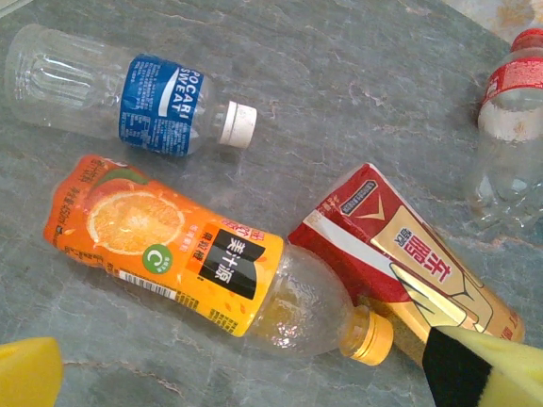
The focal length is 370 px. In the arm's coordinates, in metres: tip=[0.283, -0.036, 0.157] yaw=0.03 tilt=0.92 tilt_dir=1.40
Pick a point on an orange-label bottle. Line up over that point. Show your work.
Orange-label bottle: pixel (176, 248)
Going straight down, the gripper lands at: (182, 370)
Offset right in the image ≈ -0.012 m
Offset up in the image ≈ 0.056 m
Image right, in the arm's axes = (cos(yaw), sin(yaw)) = (cos(0.03), sin(0.03)) = (1.000, 0.030)
Image up, in the arm's axes = (-sin(yaw), cos(yaw)) = (-0.030, 1.000)
Move = offset right × image right + offset up × image up = -0.012 × (1.000, 0.030) + 0.056 × (-0.030, 1.000) = (-0.014, 0.056) m
Target = tip + move = (0.283, -0.036) + (-0.014, 0.056) = (0.269, 0.020) m
Length of the move = √((-0.014)² + 0.056²) = 0.058 m
Lined up before moving (within 0.02 m)? 0.058 ≥ 0.02, so no
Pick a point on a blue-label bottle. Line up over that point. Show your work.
Blue-label bottle: pixel (129, 95)
Going straight down, the gripper lands at: (182, 370)
Offset right in the image ≈ -0.048 m
Offset up in the image ≈ 0.155 m
Image right, in the arm's axes = (cos(yaw), sin(yaw)) = (cos(0.03), sin(0.03)) = (1.000, 0.030)
Image up, in the arm's axes = (-sin(yaw), cos(yaw)) = (-0.030, 1.000)
Move = offset right × image right + offset up × image up = -0.048 × (1.000, 0.030) + 0.155 × (-0.030, 1.000) = (-0.053, 0.154) m
Target = tip + move = (0.283, -0.036) + (-0.053, 0.154) = (0.230, 0.118) m
Length of the move = √((-0.053)² + 0.154²) = 0.163 m
Lined up before moving (within 0.02 m)? 0.163 ≥ 0.02, so no
